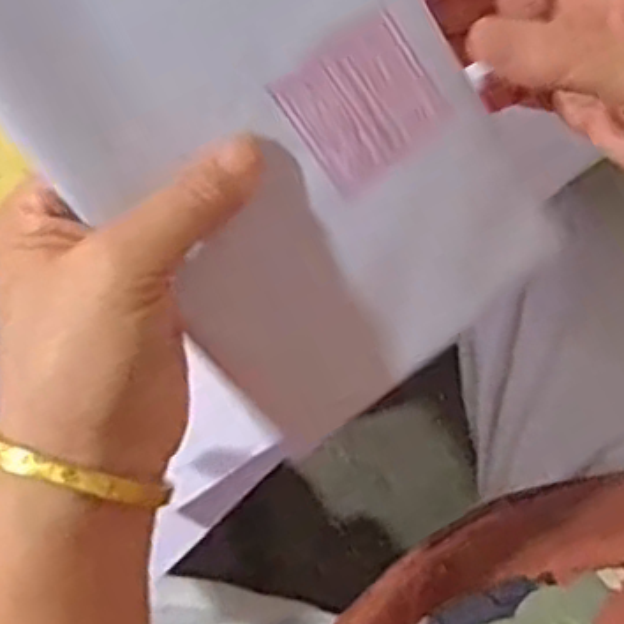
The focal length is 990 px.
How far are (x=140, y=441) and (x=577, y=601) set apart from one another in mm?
163

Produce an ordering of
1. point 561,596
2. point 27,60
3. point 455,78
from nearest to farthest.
point 27,60 → point 455,78 → point 561,596

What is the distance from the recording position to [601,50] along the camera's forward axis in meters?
0.295

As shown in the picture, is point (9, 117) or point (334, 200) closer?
point (9, 117)

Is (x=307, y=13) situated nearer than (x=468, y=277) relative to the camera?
Yes

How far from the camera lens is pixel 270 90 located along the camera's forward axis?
1.016ft

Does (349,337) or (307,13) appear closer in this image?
(307,13)

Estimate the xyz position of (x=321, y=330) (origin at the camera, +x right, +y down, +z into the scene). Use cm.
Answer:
(0.4, 0.6, 35.3)

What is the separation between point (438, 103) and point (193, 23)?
0.087 metres

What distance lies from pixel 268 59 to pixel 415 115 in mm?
54

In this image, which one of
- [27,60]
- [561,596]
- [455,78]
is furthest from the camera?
[561,596]

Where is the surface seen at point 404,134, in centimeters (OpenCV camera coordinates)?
(3.1, -6.0, 32.9)

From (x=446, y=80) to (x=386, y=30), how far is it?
0.094ft

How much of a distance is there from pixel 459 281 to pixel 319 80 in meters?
0.093

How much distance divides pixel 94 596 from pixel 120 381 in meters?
0.069

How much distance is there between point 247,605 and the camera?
24.74 inches

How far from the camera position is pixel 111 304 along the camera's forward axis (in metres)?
0.287

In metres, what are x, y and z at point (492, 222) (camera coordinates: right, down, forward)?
(0.065, -0.032, 0.351)

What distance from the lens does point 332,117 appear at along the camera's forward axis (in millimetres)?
319

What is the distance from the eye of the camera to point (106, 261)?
0.944 feet

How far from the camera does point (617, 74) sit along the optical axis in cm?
29.7

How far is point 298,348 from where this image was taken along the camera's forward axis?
354 millimetres

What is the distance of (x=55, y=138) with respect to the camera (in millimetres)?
297
